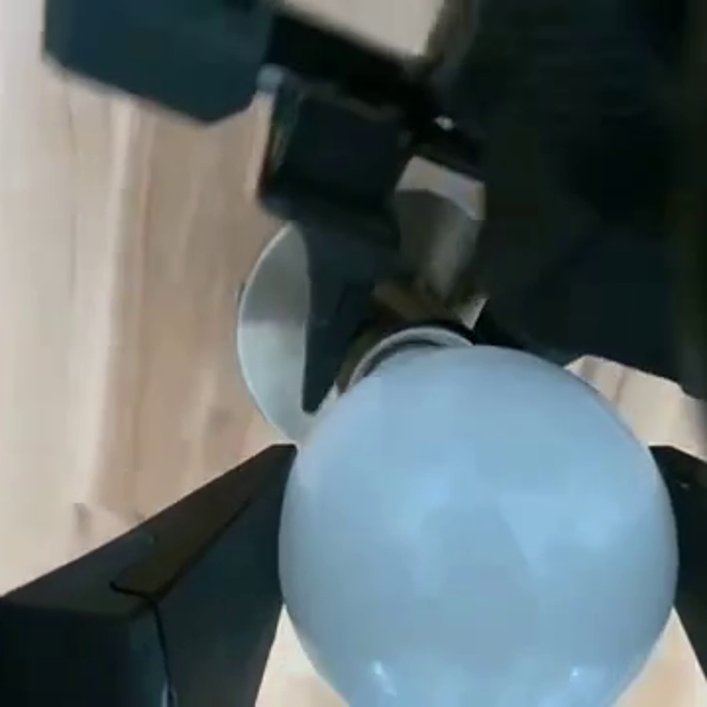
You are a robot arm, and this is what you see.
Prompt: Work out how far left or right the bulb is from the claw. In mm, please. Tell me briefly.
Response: For the bulb: 3 mm left.

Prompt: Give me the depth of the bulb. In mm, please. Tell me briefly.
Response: 77 mm or so.

